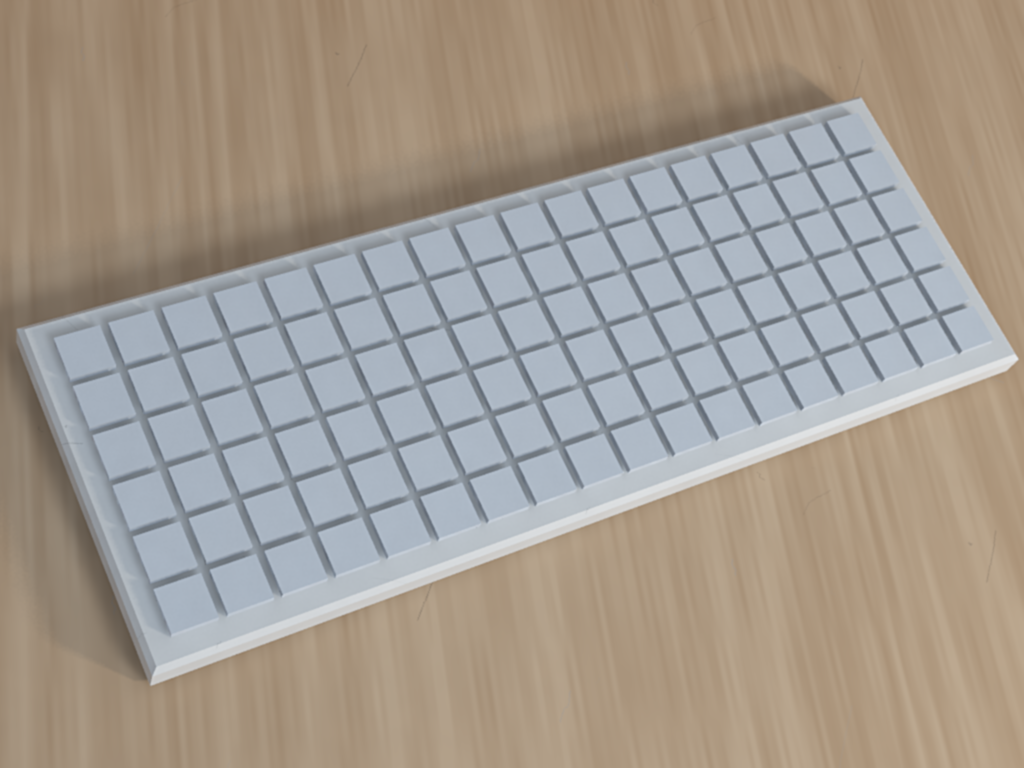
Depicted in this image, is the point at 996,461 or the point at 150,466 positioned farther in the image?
the point at 996,461

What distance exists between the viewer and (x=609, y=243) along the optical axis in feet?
2.17

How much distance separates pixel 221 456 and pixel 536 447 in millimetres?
110

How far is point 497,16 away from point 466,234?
120 millimetres

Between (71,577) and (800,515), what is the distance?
26.3 cm

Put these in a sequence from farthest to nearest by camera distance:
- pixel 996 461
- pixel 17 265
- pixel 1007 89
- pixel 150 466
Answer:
pixel 1007 89 → pixel 996 461 → pixel 17 265 → pixel 150 466

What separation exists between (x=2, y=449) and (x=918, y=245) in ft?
1.18

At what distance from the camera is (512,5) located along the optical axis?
721 mm

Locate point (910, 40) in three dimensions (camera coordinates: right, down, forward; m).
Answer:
(0.175, -0.151, 0.768)

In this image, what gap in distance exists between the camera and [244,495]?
58.1 centimetres

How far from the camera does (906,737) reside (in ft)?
2.02

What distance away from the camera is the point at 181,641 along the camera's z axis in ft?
1.82

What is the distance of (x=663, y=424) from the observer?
63.0cm

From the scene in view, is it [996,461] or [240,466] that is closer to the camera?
[240,466]

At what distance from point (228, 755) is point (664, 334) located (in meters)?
0.22

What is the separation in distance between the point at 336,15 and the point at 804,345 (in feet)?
0.74

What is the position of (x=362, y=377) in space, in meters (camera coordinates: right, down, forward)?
(-0.052, -0.002, 0.611)

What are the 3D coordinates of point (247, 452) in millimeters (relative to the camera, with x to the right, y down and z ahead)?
(-89, 23, 585)

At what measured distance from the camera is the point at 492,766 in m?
0.58

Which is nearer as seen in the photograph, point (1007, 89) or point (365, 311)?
point (365, 311)

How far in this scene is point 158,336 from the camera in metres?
0.60

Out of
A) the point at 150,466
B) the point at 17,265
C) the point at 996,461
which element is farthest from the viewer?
the point at 996,461

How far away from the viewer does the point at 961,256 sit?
72.1cm
